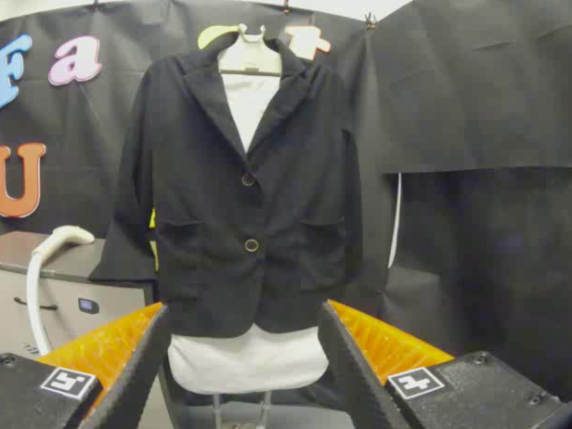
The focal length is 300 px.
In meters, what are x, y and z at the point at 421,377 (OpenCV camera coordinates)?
(0.045, 0.061, 0.075)

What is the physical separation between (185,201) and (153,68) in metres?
0.327

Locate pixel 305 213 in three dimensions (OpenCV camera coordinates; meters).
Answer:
(0.035, -0.003, 0.543)

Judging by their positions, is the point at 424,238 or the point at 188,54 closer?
the point at 188,54

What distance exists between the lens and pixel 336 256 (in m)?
0.580

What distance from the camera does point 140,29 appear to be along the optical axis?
788 mm

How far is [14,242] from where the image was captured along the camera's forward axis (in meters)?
0.543

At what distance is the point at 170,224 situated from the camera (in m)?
0.496

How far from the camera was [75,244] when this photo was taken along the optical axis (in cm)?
63.8

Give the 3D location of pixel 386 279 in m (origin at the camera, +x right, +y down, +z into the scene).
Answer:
(0.447, 0.329, 1.240)

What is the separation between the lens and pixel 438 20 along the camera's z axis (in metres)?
0.675

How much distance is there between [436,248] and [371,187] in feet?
1.267

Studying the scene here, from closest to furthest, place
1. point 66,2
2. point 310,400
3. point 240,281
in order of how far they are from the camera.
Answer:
point 240,281 → point 66,2 → point 310,400

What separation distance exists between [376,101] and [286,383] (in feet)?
3.758

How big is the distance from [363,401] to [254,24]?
1.248 m

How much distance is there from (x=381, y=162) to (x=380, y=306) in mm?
730

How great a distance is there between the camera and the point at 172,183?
499 mm

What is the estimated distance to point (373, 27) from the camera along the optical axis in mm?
1014

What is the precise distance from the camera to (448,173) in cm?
91.2

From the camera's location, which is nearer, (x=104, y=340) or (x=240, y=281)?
(x=104, y=340)

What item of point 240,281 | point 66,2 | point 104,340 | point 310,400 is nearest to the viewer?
point 104,340

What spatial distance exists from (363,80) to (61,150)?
3.964 ft
